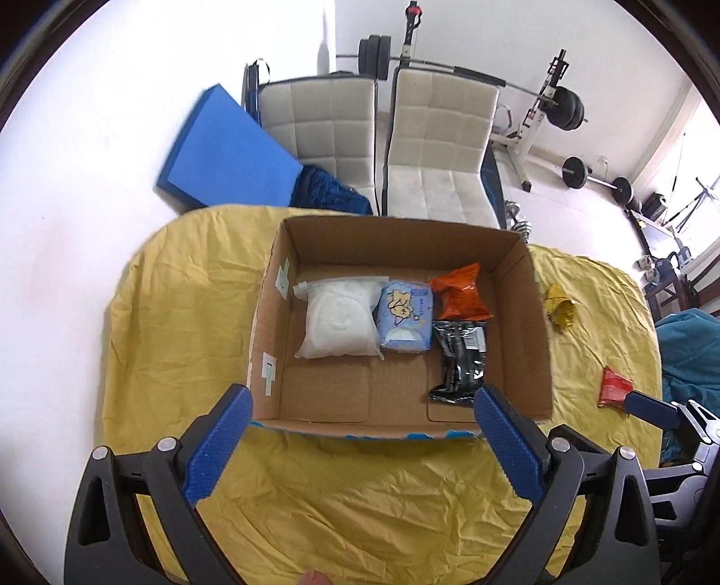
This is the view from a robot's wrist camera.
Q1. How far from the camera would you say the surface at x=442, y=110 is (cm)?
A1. 77.4 centimeters

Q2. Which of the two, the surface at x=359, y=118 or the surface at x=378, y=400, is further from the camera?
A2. The surface at x=359, y=118

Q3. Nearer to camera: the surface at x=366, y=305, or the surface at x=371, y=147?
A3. The surface at x=366, y=305

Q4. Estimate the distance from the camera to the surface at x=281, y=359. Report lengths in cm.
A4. 35.3 centimeters

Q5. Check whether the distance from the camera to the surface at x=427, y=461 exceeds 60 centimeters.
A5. Nope

